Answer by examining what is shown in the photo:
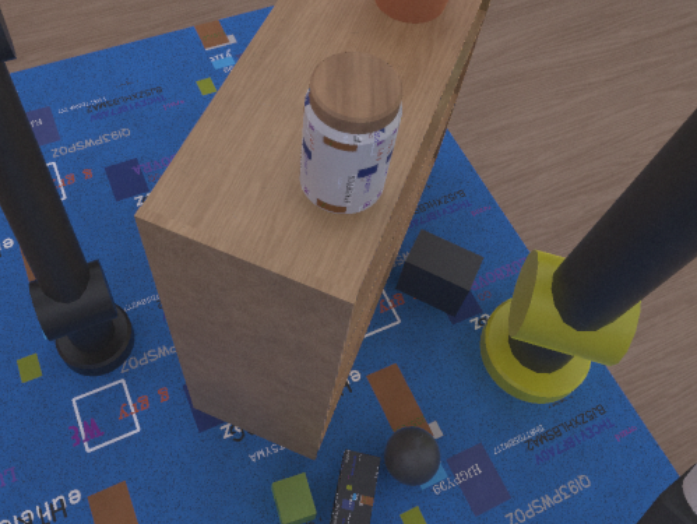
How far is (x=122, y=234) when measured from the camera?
98.2 cm

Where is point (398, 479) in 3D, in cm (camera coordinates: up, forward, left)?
(-24.8, 83.1, -5.7)

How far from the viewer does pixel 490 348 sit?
919 mm

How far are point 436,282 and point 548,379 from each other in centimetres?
18.3

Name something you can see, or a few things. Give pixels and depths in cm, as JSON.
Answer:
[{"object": "block", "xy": [294, 500], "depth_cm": 80.2}, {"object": "jar", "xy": [349, 130], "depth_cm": 41.1}, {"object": "ball", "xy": [412, 456], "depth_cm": 81.6}]

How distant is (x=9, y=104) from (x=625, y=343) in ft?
2.165

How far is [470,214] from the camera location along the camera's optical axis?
3.455 feet

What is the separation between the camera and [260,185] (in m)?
0.501

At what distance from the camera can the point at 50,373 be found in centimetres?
88.3

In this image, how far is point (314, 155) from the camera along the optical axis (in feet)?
1.459

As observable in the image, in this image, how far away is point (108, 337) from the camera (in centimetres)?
86.0

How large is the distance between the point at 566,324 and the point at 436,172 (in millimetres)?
379

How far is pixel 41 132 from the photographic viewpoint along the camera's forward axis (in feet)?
3.437

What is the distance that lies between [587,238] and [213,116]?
383 millimetres

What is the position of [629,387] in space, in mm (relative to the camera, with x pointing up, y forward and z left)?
(-286, 1661, -645)
